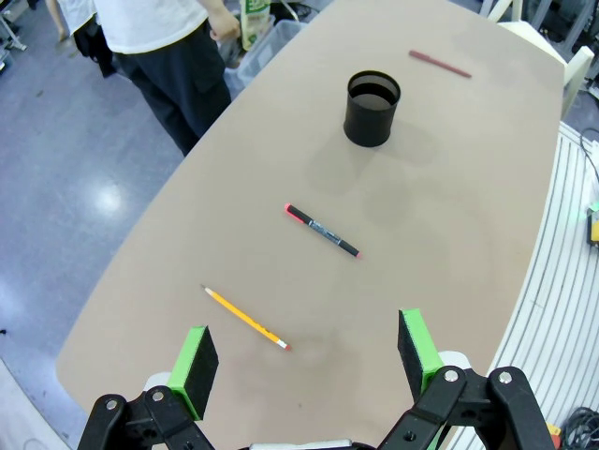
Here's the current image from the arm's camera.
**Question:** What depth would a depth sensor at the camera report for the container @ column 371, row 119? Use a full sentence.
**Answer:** In camera coordinates, the container @ column 371, row 119 has a depth of 48.9 cm.

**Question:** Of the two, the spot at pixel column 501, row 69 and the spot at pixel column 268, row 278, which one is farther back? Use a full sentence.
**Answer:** Between the spot at pixel column 268, row 278 and the spot at pixel column 501, row 69, the one that lies farther from the camera is the spot at pixel column 501, row 69.

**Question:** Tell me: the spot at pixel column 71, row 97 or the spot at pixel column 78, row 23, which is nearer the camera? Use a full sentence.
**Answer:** Of the spot at pixel column 71, row 97 and the spot at pixel column 78, row 23, the lower depth value goes to the spot at pixel column 78, row 23.

